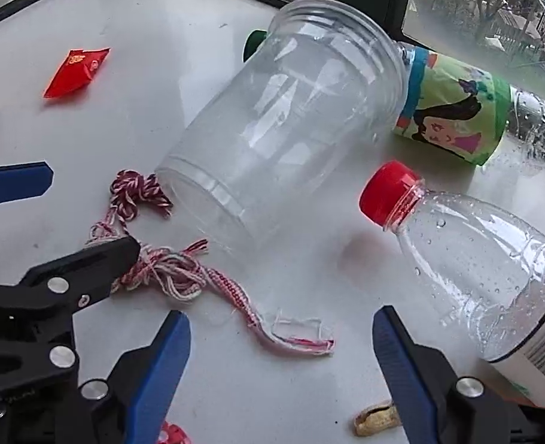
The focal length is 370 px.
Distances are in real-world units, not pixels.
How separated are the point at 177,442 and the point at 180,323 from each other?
66 mm

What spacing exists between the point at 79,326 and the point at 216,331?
7.2 centimetres

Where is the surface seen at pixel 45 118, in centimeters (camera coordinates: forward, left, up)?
(25.4, 18.9, 8.6)

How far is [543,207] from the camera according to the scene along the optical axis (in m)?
0.215

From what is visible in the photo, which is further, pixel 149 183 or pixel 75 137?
pixel 75 137

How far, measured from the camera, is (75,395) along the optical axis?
0.067m

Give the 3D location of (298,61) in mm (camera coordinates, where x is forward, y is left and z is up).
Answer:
(161, -12, 76)

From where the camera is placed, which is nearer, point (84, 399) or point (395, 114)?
point (84, 399)

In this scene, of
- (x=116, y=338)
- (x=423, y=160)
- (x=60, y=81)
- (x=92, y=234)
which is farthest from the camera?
(x=60, y=81)

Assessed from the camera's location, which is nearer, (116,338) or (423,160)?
(116,338)

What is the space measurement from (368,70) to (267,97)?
0.056m

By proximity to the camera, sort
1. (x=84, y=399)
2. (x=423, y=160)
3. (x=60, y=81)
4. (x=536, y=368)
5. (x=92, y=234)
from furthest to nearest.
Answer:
(x=60, y=81) → (x=423, y=160) → (x=92, y=234) → (x=536, y=368) → (x=84, y=399)

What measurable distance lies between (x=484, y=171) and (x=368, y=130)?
0.109 m

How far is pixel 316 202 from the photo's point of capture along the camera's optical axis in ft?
0.688

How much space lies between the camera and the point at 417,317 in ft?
0.560

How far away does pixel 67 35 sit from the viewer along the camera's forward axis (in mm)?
345

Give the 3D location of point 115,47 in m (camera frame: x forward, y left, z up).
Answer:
(0.317, 0.159, 0.176)

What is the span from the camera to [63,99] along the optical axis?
268mm

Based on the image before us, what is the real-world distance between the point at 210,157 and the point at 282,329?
0.085 meters

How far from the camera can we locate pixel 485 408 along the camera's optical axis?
6.4 centimetres

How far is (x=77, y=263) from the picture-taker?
11.2 cm

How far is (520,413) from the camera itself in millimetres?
66
